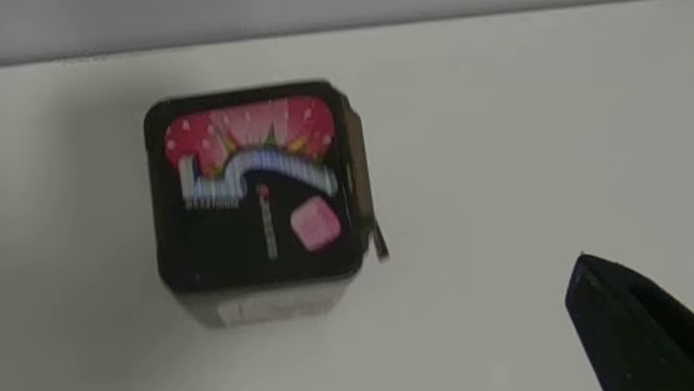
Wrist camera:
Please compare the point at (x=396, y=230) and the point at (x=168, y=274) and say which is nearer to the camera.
The point at (x=168, y=274).
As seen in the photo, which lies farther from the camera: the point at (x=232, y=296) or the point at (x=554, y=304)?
The point at (x=554, y=304).
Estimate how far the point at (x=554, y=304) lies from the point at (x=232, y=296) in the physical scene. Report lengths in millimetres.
121 millimetres.
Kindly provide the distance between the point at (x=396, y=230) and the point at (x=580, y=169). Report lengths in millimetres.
60 millimetres.
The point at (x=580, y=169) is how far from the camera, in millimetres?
265 millimetres.
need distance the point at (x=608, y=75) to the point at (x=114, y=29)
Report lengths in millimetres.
156 millimetres.
